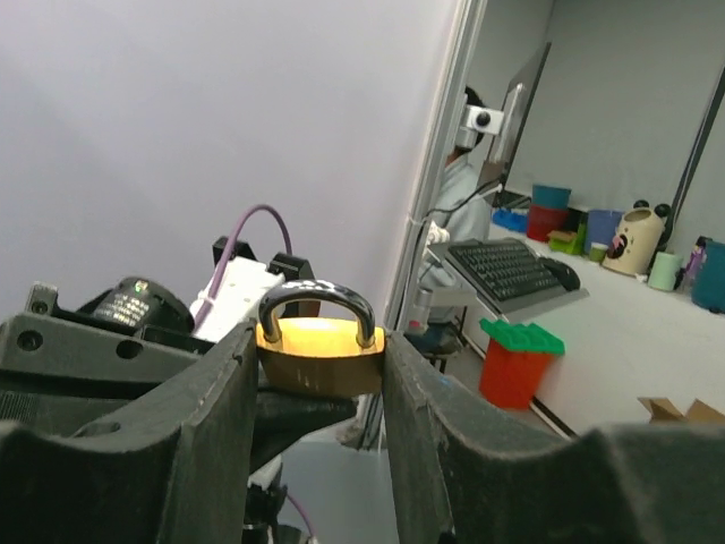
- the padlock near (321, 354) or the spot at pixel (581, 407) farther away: spot at pixel (581, 407)
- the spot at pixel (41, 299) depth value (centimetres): 18.3
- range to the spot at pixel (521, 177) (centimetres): 387.2
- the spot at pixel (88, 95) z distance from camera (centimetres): 67.9
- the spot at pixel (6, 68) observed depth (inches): 25.3
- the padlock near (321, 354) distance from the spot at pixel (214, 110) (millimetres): 702
